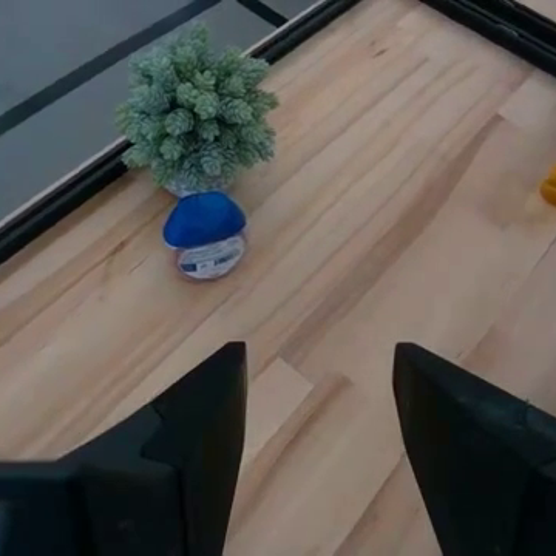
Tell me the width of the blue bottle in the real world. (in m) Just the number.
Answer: 0.066
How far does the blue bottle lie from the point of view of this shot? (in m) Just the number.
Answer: 0.408
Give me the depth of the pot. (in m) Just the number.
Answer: 0.452
